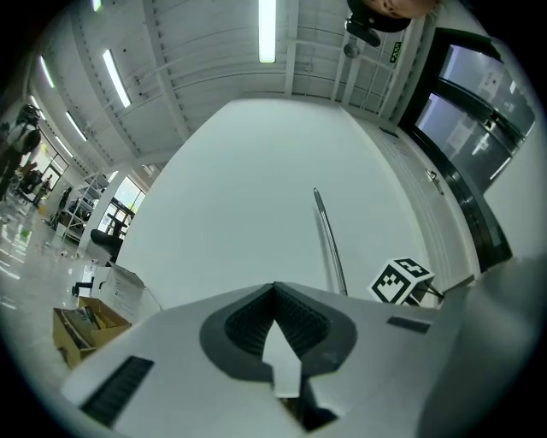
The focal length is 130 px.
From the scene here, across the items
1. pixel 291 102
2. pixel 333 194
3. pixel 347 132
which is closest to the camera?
pixel 333 194

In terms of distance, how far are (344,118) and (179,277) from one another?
71.66 inches

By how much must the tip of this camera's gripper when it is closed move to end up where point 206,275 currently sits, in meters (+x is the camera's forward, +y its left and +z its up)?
(0.251, 0.220, -0.127)

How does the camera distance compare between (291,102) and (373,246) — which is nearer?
(373,246)

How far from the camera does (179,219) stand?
458mm

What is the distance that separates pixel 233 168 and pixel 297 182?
31.9 centimetres

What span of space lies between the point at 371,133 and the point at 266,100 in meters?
1.300

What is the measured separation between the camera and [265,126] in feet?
2.810

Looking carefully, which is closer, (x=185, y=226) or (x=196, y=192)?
(x=185, y=226)

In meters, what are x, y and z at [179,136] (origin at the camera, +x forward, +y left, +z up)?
(2.326, 2.224, 1.923)

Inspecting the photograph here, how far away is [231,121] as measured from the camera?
934 millimetres

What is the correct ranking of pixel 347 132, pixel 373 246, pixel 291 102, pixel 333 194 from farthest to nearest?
pixel 291 102 > pixel 347 132 > pixel 333 194 > pixel 373 246

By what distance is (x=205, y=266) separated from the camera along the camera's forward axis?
37.4 centimetres

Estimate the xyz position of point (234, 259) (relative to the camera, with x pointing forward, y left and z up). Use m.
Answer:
(0.388, 0.123, -0.132)

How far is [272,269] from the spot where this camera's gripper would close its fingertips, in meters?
0.284

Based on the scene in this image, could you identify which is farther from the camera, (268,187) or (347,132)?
(347,132)

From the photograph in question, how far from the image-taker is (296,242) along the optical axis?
16.41 inches

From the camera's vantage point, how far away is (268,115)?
99.1cm

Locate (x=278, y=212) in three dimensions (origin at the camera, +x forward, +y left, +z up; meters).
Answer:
(0.472, -0.017, 0.020)

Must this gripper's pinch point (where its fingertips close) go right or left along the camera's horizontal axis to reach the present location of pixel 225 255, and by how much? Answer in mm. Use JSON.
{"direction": "left", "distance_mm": 164}

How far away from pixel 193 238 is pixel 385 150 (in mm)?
1472

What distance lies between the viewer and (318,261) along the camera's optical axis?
385 mm

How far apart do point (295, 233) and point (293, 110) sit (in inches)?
51.98

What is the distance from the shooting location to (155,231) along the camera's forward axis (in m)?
0.431

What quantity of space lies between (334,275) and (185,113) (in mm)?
3378

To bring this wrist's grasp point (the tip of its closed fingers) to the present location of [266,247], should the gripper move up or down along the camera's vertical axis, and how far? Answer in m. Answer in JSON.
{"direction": "down", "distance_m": 0.042}

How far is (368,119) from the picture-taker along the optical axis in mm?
1268
